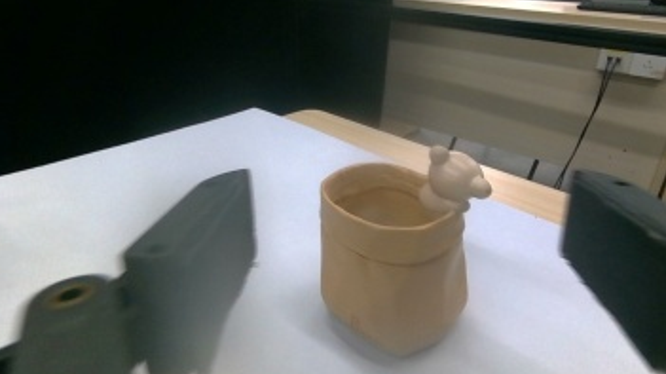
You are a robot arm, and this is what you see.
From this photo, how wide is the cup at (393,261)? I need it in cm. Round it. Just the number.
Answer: 7
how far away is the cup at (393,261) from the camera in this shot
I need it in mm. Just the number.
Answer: 190
